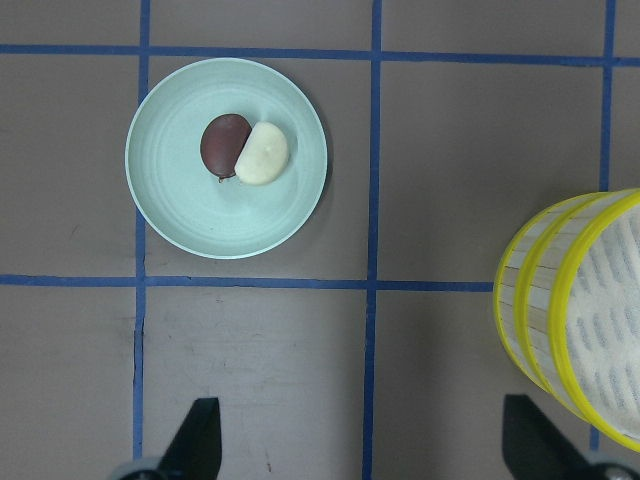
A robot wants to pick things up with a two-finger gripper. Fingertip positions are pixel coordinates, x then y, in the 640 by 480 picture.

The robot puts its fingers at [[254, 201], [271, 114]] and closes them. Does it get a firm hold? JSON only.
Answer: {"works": true}

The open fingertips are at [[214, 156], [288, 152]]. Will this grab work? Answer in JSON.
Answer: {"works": false, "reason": "finger_hits_object"}

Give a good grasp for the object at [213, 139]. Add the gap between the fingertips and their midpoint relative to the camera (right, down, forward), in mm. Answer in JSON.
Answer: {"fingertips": [[237, 193], [258, 113]], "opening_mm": 82, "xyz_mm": [-75, -88, 462]}

